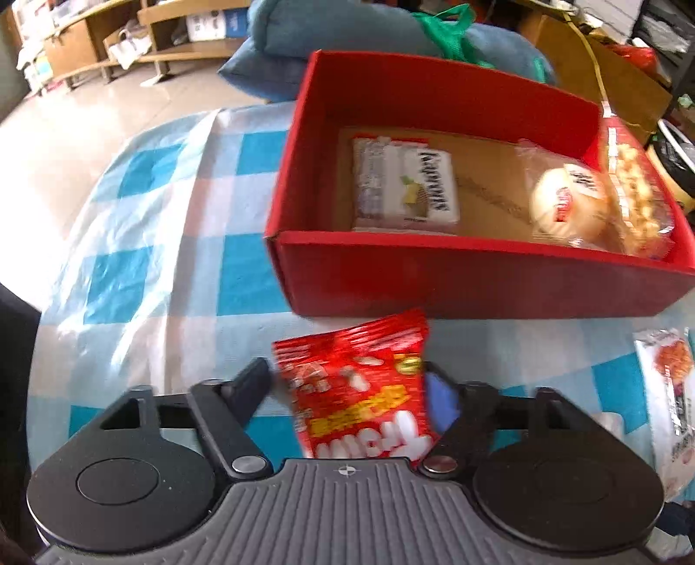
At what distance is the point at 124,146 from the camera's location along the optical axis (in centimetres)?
23.1

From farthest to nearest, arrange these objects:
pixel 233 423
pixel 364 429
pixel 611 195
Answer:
pixel 611 195, pixel 364 429, pixel 233 423

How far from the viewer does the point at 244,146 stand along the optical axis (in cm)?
22.9

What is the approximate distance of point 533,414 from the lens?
77 mm

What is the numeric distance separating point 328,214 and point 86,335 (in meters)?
0.178

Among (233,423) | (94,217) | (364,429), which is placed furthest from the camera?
(94,217)

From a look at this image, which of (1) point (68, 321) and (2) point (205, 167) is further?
(2) point (205, 167)

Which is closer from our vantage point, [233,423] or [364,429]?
[233,423]

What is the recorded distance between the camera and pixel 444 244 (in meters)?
0.110

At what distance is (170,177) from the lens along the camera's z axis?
212 mm

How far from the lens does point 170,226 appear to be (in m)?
0.192

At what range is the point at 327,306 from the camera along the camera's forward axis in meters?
0.156

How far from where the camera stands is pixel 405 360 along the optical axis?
0.134m

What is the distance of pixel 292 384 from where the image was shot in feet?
0.448

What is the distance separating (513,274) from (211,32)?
106.5 cm

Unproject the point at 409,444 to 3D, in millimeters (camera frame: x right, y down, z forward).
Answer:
(26, 62, 123)

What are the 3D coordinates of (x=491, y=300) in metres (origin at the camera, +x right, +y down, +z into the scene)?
(0.070, 0.003, 0.148)

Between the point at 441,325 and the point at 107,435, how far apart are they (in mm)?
156

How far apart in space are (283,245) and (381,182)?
0.293 ft

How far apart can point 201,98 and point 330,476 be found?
3.225 feet

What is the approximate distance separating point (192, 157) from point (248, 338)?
0.160m

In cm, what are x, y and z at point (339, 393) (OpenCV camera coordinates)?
(-0.3, 4.2, 13.3)

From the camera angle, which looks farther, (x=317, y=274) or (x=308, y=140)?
(x=308, y=140)
